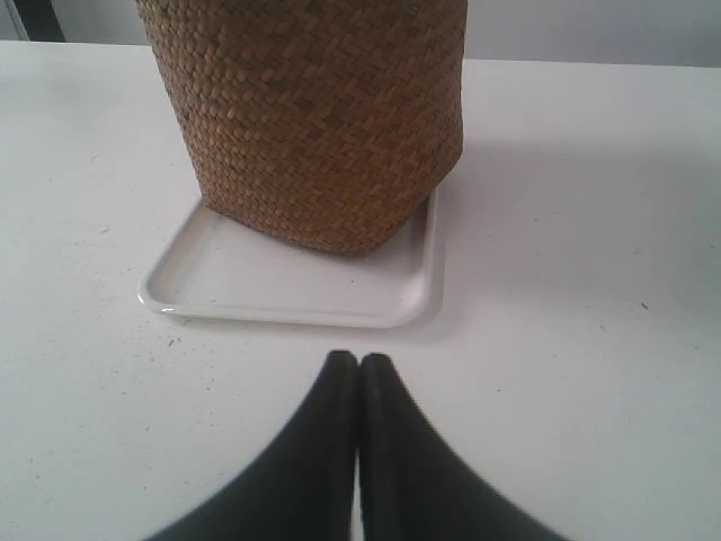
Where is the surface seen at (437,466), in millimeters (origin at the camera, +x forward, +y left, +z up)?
(76, -11, -30)

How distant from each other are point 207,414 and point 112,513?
0.062 metres

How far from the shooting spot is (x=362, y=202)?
1.172 ft

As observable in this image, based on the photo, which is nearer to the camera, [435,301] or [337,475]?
[337,475]

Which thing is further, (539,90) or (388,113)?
(539,90)

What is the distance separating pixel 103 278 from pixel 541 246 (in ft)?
1.029

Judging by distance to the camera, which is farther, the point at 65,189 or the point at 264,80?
the point at 65,189

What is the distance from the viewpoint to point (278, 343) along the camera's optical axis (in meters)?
0.340

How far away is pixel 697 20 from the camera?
3.077 ft

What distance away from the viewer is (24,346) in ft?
1.156

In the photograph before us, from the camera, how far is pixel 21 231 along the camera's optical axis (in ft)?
1.492

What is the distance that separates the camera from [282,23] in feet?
0.931

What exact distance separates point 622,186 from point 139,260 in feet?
1.246

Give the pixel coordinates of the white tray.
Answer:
[270, 283]

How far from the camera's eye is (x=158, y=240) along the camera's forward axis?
0.432 meters

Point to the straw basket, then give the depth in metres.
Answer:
[321, 120], 0.320 metres

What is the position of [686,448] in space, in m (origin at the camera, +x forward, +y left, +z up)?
(0.269, -0.157, -0.097)

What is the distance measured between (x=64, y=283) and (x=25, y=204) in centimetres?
13.6

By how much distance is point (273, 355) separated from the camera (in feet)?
1.092
